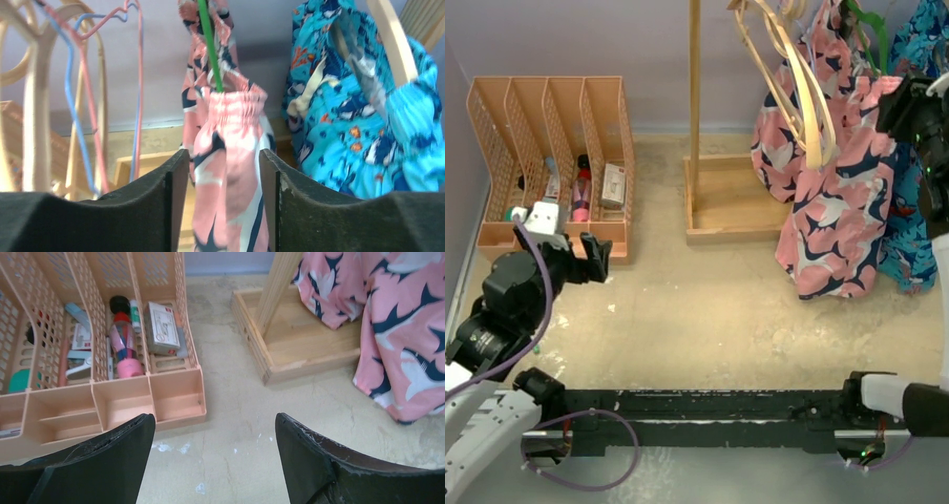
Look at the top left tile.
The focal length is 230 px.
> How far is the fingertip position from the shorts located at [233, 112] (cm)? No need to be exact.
About 4 cm.
